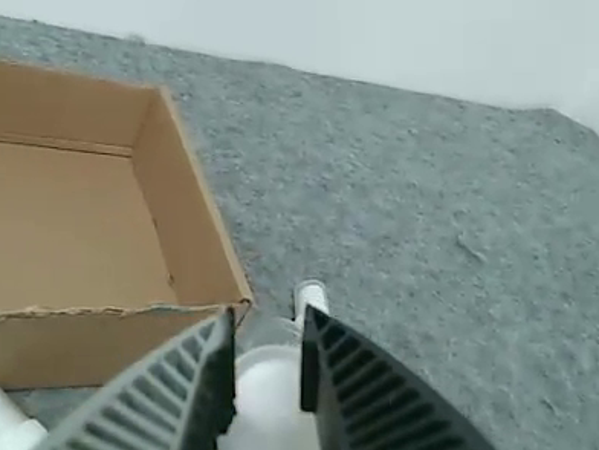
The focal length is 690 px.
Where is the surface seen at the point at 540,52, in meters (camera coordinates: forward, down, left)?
(0.711, -0.179, -0.250)

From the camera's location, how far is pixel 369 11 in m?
0.594

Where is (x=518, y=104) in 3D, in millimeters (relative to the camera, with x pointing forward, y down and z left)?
(759, -133, -243)

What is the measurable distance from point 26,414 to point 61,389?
2.0cm

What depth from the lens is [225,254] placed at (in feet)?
0.991

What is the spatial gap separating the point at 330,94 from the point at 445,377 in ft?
0.849

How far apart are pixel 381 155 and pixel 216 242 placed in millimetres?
221

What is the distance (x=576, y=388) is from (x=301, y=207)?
0.625 feet

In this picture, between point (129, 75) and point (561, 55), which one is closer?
point (129, 75)

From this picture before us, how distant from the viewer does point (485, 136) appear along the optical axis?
0.595 metres

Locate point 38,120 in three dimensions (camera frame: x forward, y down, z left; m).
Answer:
(0.375, -0.056, 0.140)

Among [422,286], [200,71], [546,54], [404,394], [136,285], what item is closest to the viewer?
[404,394]

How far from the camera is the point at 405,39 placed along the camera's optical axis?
63.1 cm

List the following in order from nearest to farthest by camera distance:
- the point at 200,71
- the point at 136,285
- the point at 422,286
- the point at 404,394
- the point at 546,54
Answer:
1. the point at 404,394
2. the point at 136,285
3. the point at 422,286
4. the point at 200,71
5. the point at 546,54

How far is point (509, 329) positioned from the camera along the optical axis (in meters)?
0.410

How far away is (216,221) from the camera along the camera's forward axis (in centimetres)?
31.5

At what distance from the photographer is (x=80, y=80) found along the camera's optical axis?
0.368m

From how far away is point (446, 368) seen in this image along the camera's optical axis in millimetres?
366

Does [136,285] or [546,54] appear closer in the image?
[136,285]

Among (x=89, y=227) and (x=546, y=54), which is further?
(x=546, y=54)

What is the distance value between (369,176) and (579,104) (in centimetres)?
41.3

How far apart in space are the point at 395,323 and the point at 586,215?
0.271 meters

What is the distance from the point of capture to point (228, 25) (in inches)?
21.69
